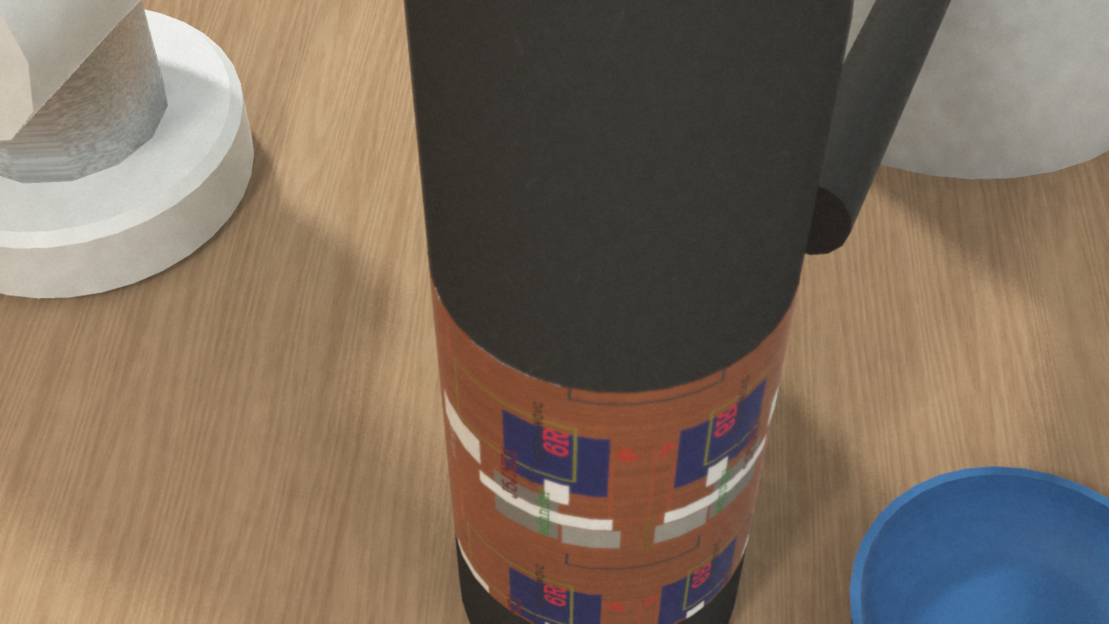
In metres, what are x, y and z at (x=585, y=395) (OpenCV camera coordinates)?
(0.007, 0.018, 0.323)

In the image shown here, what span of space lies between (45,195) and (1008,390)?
34.5 centimetres

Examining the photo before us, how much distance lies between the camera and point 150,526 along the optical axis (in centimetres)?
47.9

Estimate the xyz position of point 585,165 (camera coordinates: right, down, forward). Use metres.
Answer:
(0.006, -0.027, 0.269)

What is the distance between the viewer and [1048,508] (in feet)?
1.518

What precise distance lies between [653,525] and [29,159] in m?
0.280

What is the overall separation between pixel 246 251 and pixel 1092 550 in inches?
12.33

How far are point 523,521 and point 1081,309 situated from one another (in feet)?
0.865

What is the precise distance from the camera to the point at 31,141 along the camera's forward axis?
513mm

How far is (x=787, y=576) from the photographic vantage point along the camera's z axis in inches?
18.42

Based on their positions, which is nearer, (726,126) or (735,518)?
(726,126)

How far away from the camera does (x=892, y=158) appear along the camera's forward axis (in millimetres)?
580

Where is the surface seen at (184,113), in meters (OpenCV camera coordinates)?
(-0.138, -0.074, 0.551)

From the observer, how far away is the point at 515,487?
36.3 centimetres

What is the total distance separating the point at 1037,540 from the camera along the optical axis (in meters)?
0.465

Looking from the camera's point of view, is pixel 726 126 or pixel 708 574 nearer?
pixel 726 126

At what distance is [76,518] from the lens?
0.481 m

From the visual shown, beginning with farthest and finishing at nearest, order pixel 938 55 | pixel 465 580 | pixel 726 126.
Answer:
pixel 938 55, pixel 465 580, pixel 726 126

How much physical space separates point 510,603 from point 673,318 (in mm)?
140

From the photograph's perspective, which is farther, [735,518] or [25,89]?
[25,89]

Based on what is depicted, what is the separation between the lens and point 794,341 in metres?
0.528

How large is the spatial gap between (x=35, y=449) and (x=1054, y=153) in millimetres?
391

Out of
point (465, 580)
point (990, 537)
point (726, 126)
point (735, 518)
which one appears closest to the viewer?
point (726, 126)
